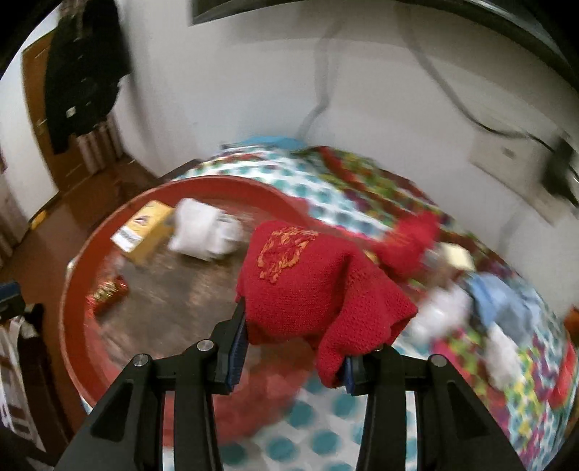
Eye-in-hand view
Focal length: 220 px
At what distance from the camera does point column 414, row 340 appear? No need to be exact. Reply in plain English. Somewhere near 18 centimetres.
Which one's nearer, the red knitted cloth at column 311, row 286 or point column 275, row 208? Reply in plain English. The red knitted cloth at column 311, row 286 is closest.
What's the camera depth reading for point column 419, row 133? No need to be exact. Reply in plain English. 25 centimetres or so.
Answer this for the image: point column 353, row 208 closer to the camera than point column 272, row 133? Yes.
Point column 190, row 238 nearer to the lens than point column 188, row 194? Yes.
